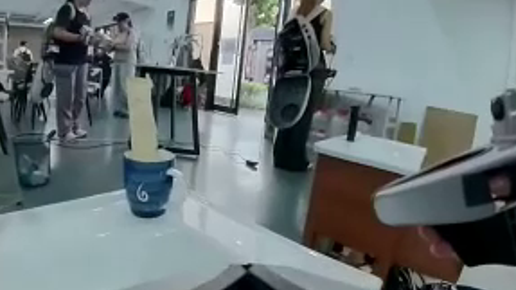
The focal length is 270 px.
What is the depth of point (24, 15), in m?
4.530
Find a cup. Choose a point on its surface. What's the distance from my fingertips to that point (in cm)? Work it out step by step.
Where the fingertips would meet: pixel (271, 258), depth ≈ 11.0 cm
Cup: pixel (150, 181), depth ≈ 36.2 cm
Forward = object depth − fingertip depth = 36.2 − 11.0 = 25.2 cm
Right of the fingertips ≈ -15.2 cm
Down from the fingertips ≈ 1.2 cm
Total distance = √(forward² + right² + down²) = √(25.2² + (-15.2)² + 1.2²) = 29.5 cm
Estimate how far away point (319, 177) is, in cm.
109.0
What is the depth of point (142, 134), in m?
0.397
